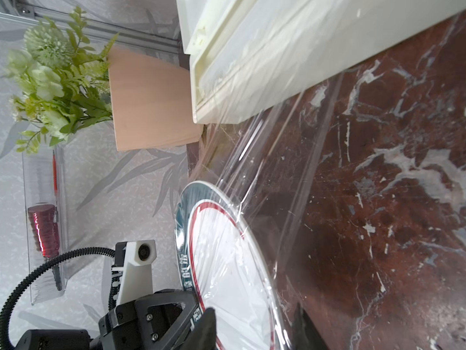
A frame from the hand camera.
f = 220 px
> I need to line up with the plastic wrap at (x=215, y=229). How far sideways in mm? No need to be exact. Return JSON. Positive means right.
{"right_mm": -35}
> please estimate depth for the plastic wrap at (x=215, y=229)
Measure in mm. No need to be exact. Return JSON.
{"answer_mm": 197}
